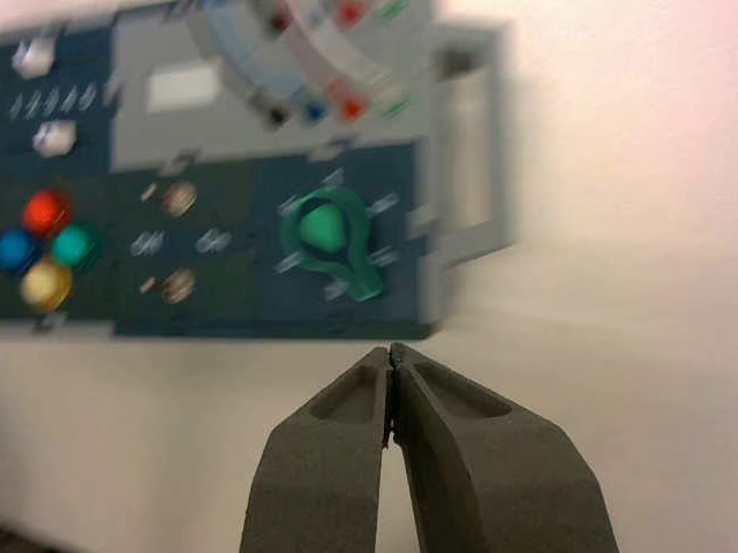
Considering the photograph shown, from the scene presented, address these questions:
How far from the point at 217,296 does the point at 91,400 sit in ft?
0.65

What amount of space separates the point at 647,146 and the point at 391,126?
0.18 meters

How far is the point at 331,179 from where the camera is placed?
280 millimetres

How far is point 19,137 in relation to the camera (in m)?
0.33

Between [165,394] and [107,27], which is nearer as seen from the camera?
[107,27]

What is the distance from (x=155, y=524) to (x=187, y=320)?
0.654 ft

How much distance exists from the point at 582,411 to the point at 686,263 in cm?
11.6

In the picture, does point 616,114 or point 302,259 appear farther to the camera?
point 616,114

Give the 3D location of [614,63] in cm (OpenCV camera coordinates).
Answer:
(16.6, -14.5, 33.4)

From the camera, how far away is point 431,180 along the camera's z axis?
26.7 centimetres

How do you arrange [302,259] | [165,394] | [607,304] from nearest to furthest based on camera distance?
[302,259]
[607,304]
[165,394]

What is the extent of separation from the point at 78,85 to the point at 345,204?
8.20 inches

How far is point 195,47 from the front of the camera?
30.5 centimetres

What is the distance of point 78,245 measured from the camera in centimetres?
30.7

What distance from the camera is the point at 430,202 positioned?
0.27 meters

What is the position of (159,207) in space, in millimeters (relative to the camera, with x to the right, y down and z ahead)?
(-131, -43, 303)

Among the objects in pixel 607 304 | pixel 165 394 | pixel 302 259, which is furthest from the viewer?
pixel 165 394

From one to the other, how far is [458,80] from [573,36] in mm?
84

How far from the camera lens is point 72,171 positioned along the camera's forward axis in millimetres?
320

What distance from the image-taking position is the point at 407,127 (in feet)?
0.89

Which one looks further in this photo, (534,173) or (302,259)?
(534,173)

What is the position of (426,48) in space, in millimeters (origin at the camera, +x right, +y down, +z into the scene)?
(32, -127, 273)

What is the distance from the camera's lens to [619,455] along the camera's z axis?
12.41 inches
